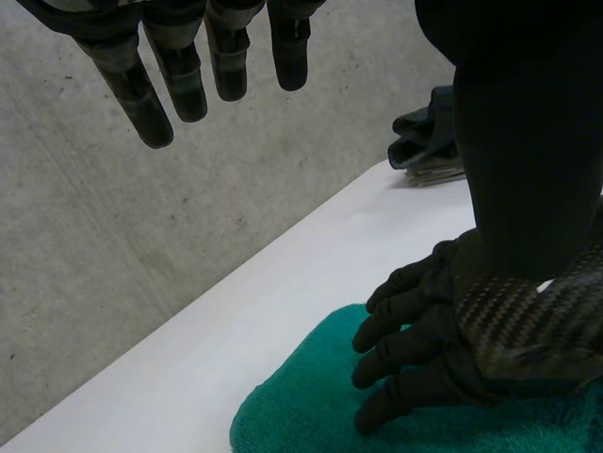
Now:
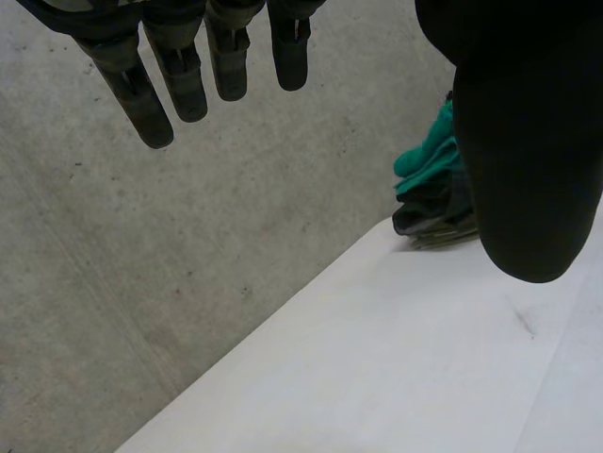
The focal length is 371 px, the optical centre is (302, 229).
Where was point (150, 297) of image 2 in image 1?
[145, 221]
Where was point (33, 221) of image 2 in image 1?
[23, 134]
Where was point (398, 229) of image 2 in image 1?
[393, 164]
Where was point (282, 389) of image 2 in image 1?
[274, 308]
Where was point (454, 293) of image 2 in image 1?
[448, 224]
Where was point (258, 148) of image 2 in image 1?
[258, 76]
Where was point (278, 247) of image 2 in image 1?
[274, 181]
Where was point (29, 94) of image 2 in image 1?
out of view
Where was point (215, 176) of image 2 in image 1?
[212, 103]
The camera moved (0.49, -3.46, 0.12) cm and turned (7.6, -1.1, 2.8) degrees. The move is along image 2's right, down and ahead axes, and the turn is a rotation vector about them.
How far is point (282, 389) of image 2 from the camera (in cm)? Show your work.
Match in image 1: (274, 308)
Lens distortion: small
Corrected for the turn = (274, 308) rotated by (-7.6, 1.1, -2.8) degrees = (285, 362)
Parallax in y = 362 − 389 = -27 px
Pixels from centre = 362 − 229 = 133 px
Depth = (focal length × move down − pixels from centre × move ahead) / parallax = (371 × (-3.46) − 133 × 0.12) / (-27) = (-1283.66 − 15.96) / (-27) = -1299.62 / (-27) = 48.1 cm
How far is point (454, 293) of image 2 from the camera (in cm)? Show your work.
Match in image 1: (448, 224)
Lens distortion: small
Corrected for the turn = (448, 224) rotated by (-7.6, 1.1, -2.8) degrees = (458, 266)
Parallax in y = 266 − 293 = -27 px
Pixels from centre = 266 − 229 = 37 px
Depth = (focal length × move down − pixels from centre × move ahead) / parallax = (371 × (-3.46) − 37 × 0.12) / (-27) = (-1283.66 − 4.44) / (-27) = -1288.1 / (-27) = 47.7 cm
